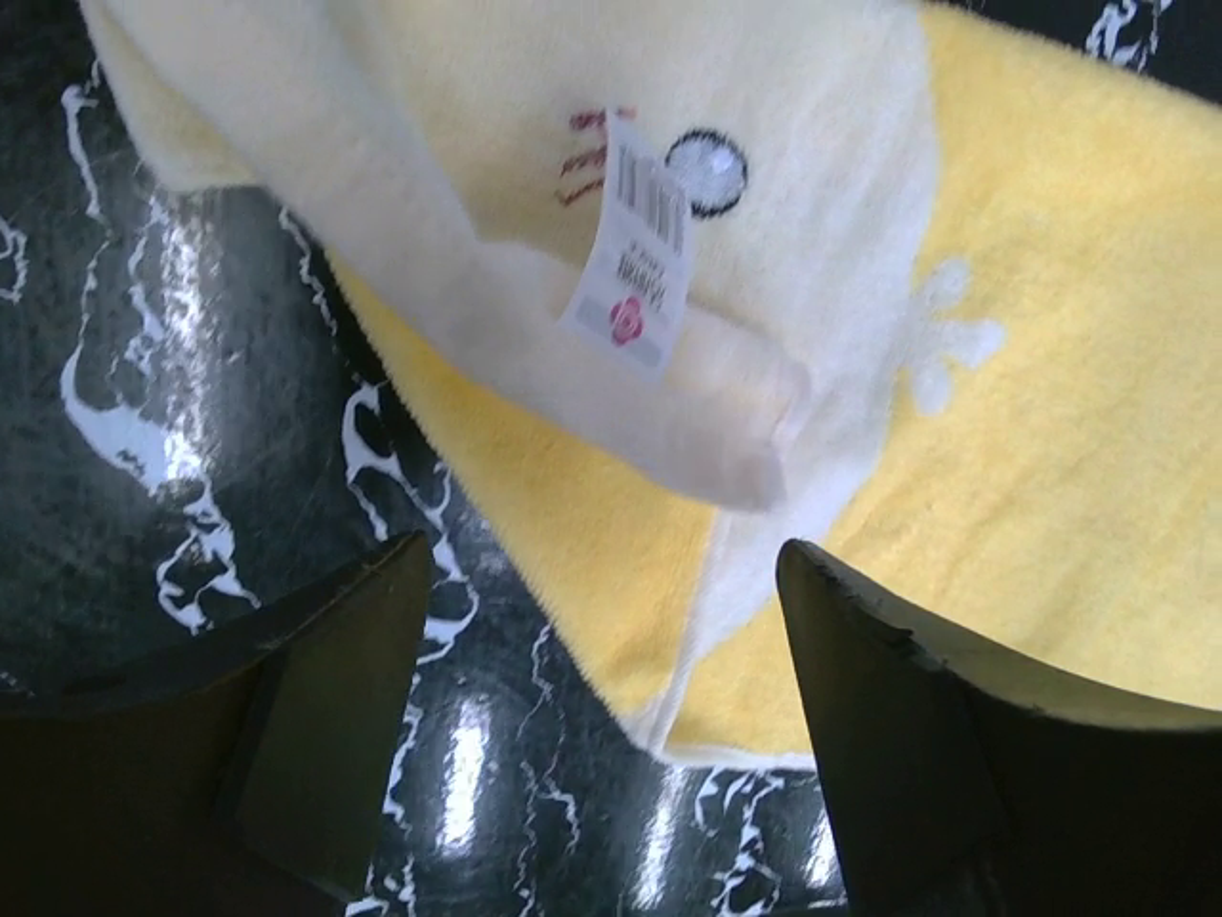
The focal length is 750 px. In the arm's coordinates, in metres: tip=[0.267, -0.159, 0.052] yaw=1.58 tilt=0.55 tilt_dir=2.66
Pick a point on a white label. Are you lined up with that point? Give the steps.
White label: at (631, 300)
Where the gripper would land: (560, 483)
Offset right in the picture ≈ 0.011 m
Offset up in the picture ≈ 0.048 m
Picture right, in the arm's axes = (cos(yaw), sin(yaw)) = (cos(1.58), sin(1.58)) = (-0.009, 1.000)
Picture up, in the arm's axes = (-sin(yaw), cos(yaw)) = (-1.000, -0.009)
Move = offset right · picture right + offset up · picture up = 0.011 · (-0.009, 1.000) + 0.048 · (-1.000, -0.009) = (-0.048, 0.011) m
Target = tip + move = (0.267, -0.159) + (-0.048, 0.011) = (0.219, -0.148) m
Distance to move = √((-0.048)² + 0.011²) = 0.049 m
Lined up (within 0.02 m)? 0.049 ≥ 0.02, so no
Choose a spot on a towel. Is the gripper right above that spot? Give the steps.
Towel: at (957, 211)
Where the gripper would land: (560, 483)
Offset right in the picture ≈ 0.102 m
Offset up in the picture ≈ 0.065 m
Picture right, in the arm's axes = (cos(yaw), sin(yaw)) = (cos(1.58), sin(1.58)) = (-0.009, 1.000)
Picture up, in the arm's axes = (-sin(yaw), cos(yaw)) = (-1.000, -0.009)
Move = offset right · picture right + offset up · picture up = 0.102 · (-0.009, 1.000) + 0.065 · (-1.000, -0.009) = (-0.066, 0.101) m
Target = tip + move = (0.267, -0.159) + (-0.066, 0.101) = (0.201, -0.058) m
Distance to move = √((-0.066)² + 0.101²) = 0.121 m
Lined up (within 0.02 m)? 0.121 ≥ 0.02, so no
